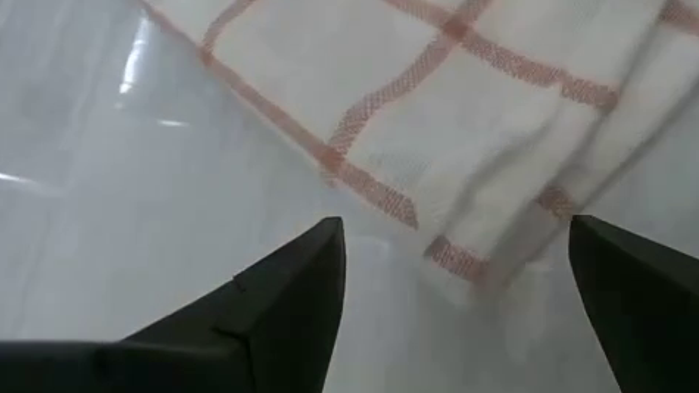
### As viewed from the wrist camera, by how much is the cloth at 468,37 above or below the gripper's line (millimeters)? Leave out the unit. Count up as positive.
41

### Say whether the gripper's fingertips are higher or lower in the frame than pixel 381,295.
higher

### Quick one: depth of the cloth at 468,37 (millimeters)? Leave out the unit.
145

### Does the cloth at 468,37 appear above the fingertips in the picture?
yes

